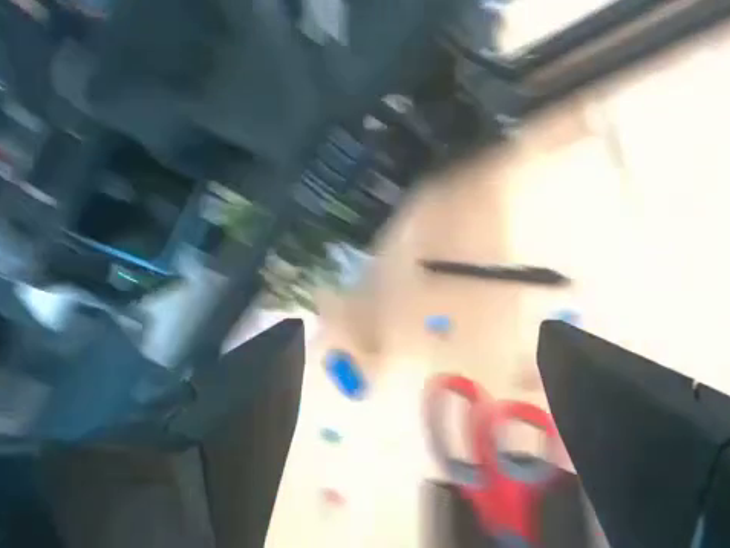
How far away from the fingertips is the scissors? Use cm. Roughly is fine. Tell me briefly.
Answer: The separation between the fingertips and the scissors measures 19 cm.
